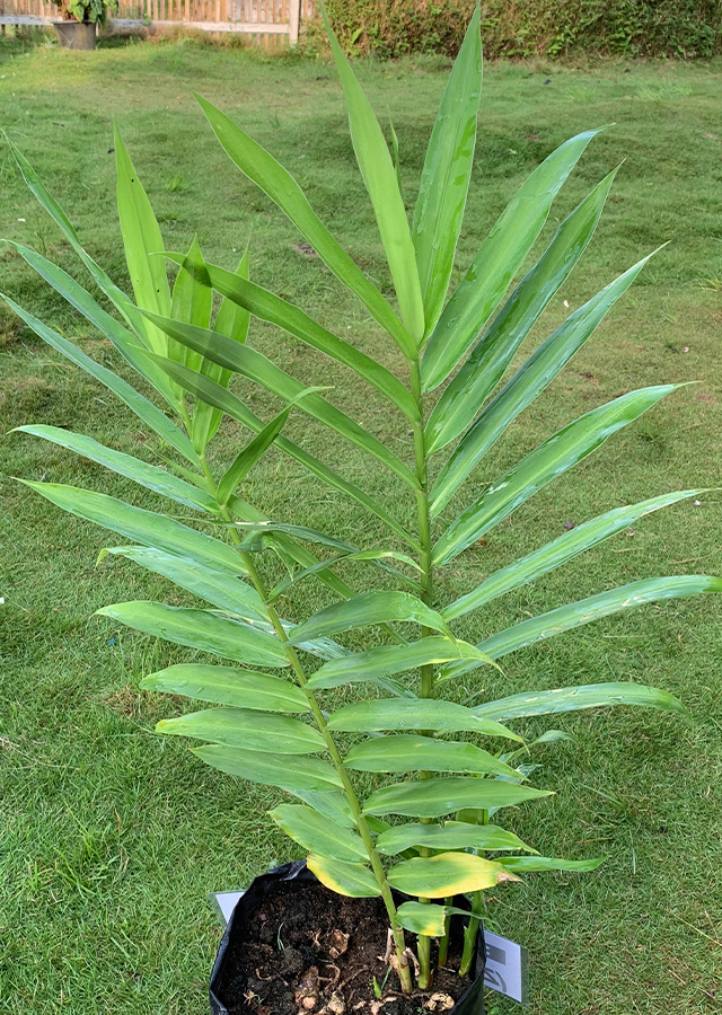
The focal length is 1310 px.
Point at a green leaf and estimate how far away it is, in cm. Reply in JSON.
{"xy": [382, 193], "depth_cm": 98.3}
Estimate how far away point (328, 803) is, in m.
1.327
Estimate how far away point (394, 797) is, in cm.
124.5
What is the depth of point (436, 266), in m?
1.059
